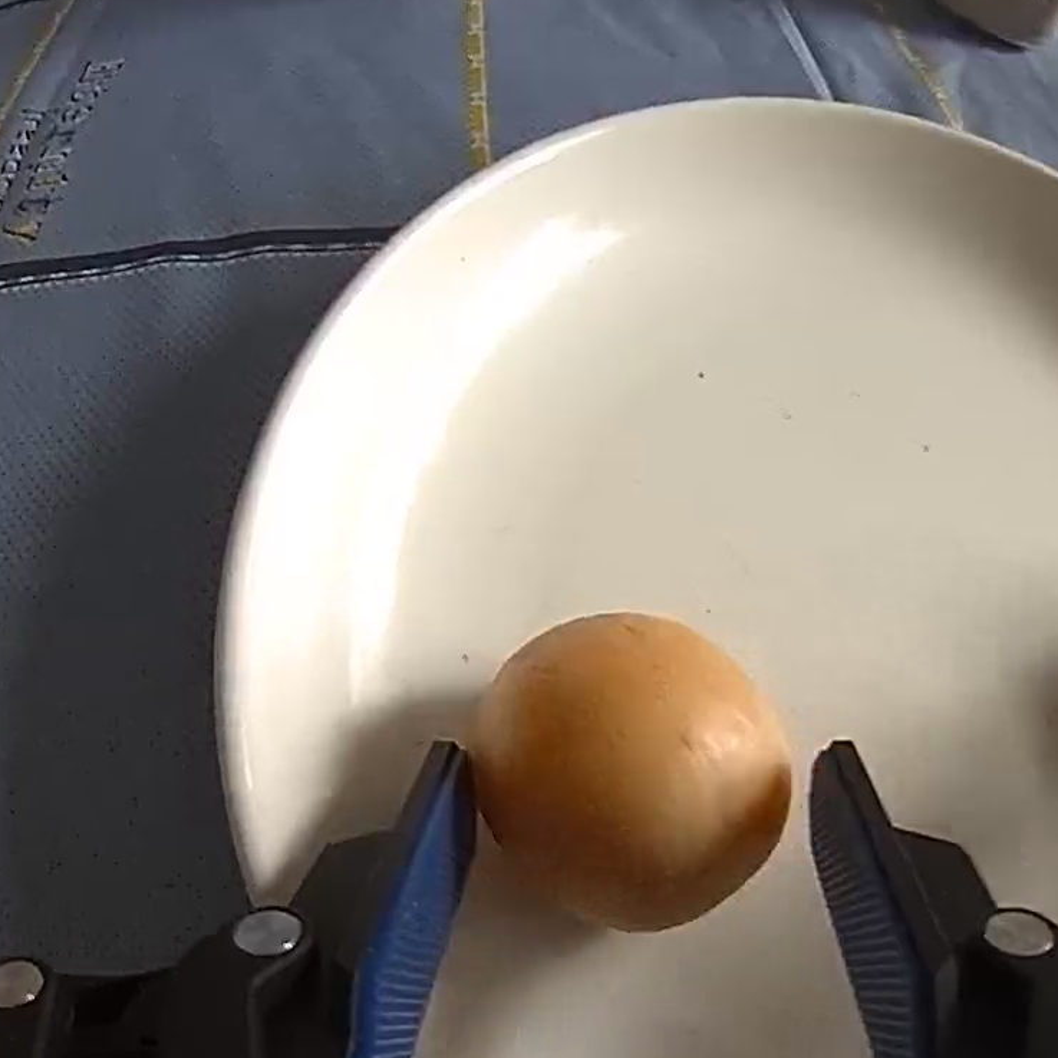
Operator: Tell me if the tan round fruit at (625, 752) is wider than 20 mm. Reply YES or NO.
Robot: YES
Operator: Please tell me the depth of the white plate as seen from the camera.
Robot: approx. 185 mm
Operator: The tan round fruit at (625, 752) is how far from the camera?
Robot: approx. 108 mm
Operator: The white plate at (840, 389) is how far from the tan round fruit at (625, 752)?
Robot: approx. 107 mm
